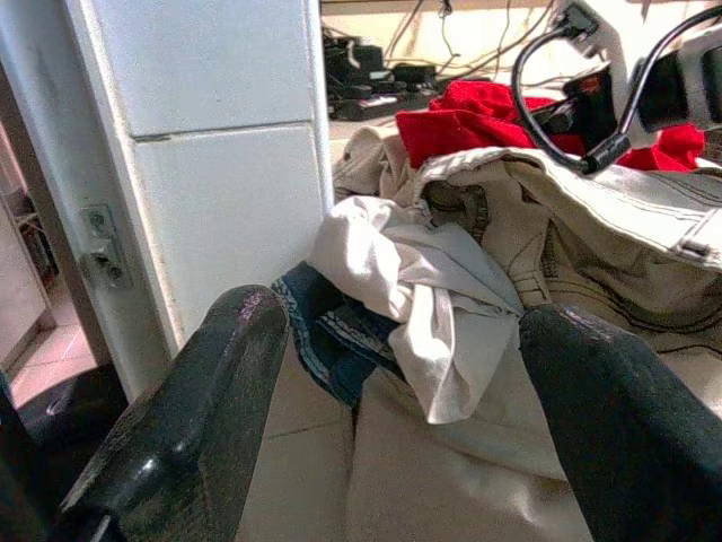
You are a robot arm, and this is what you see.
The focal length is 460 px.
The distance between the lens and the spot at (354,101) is 0.815 m.
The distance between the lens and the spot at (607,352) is 0.073 m.
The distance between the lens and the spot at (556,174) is 0.240 m.
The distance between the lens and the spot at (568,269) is 0.269 m.
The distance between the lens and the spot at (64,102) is 0.288 m.
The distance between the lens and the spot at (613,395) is 0.068 m.
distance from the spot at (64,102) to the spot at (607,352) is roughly 0.335 m
